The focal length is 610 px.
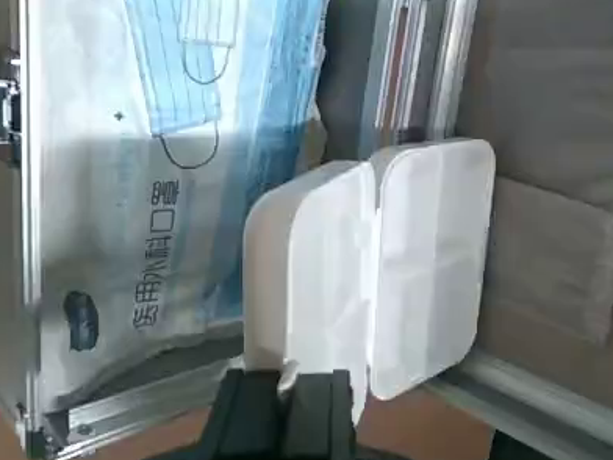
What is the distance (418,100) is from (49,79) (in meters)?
0.158

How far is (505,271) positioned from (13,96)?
0.216m

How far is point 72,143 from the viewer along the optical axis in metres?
0.216

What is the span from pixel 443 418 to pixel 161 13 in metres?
0.581

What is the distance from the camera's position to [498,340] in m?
0.291

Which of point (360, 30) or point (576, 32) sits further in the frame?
point (360, 30)

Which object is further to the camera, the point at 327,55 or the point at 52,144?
the point at 327,55

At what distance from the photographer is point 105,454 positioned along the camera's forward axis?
0.378m

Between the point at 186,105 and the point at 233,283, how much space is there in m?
0.097

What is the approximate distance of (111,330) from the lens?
0.255 metres

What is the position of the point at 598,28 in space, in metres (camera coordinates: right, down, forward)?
(0.118, -0.082, 0.238)

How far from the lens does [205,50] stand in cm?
23.5

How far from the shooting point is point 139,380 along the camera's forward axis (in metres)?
0.250

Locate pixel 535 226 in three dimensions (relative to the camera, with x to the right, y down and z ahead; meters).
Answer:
(0.103, -0.002, 0.267)

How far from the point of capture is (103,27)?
0.682 ft

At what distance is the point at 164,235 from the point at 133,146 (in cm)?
4.3

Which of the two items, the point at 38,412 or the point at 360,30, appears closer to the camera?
the point at 38,412

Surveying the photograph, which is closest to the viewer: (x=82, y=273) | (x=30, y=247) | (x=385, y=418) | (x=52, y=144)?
(x=30, y=247)

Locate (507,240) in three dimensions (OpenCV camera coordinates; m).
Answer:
(0.094, 0.005, 0.278)

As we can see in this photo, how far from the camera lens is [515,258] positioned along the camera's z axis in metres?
0.277

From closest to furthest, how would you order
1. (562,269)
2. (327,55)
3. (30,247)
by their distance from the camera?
1. (30,247)
2. (562,269)
3. (327,55)

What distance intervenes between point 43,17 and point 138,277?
11.0 cm

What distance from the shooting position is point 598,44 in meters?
0.239
